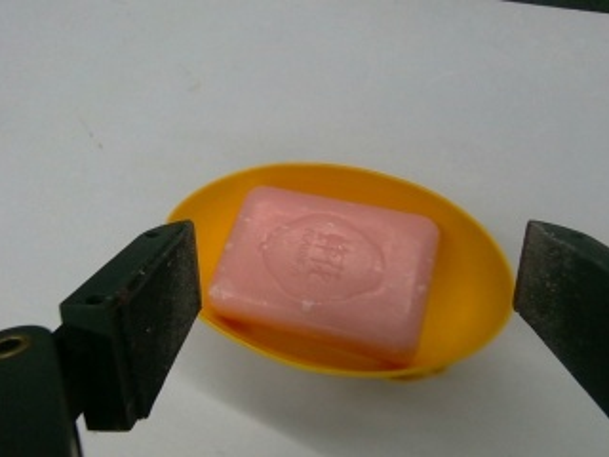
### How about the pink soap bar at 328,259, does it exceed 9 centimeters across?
no

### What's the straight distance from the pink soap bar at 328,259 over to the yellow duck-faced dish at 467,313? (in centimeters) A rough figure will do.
Somewhere around 5 centimeters.

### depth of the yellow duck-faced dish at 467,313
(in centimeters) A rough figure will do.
Looks like 14 centimeters.

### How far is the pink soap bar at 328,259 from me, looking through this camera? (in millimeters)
The pink soap bar at 328,259 sits about 146 millimeters away.

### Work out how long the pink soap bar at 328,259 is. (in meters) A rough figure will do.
0.07 meters end to end.

